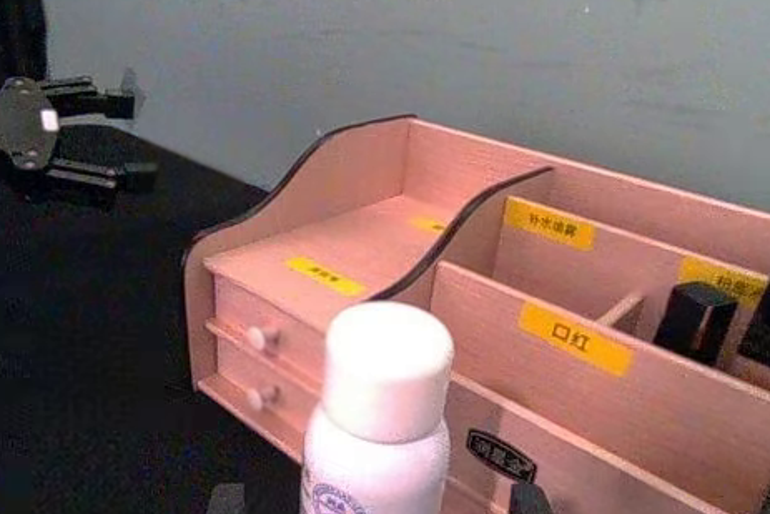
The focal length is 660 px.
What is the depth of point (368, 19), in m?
0.547
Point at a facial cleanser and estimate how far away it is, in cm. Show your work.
Pixel: (368, 481)
Opposite edges: (303, 470), (444, 482)
Size in pixels = √((444 - 303)² + (482 - 470)²) = 142 px
Real size ≈ 4.1 cm
Distance from the camera = focal length × real size / size in pixels = 660 × 4.1 / 142 = 19.1 cm
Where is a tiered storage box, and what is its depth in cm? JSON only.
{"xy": [368, 257], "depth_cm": 37.1}
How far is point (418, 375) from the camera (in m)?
0.171
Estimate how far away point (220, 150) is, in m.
0.747
